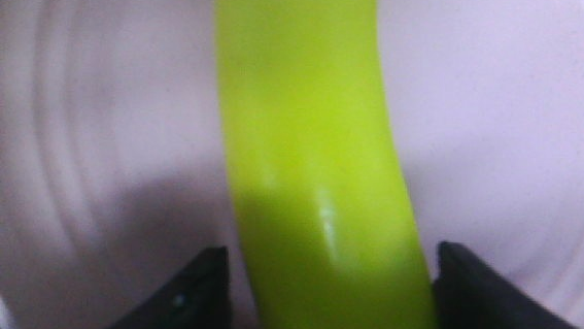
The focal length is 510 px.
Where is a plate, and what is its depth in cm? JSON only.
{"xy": [515, 90], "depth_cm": 15.2}
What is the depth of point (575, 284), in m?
0.153
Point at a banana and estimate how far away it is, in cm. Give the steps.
Pixel: (310, 163)
Edges: (233, 196), (400, 173)
Apparent span = sqrt((400 - 233)**2 + (196 - 173)**2) = 169 px
Actual span ~ 3.4 cm
Distance = focal length * actual span / apparent span = 510 * 3.4 / 169 = 10.3 cm
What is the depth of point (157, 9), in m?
0.124
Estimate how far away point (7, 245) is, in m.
0.094
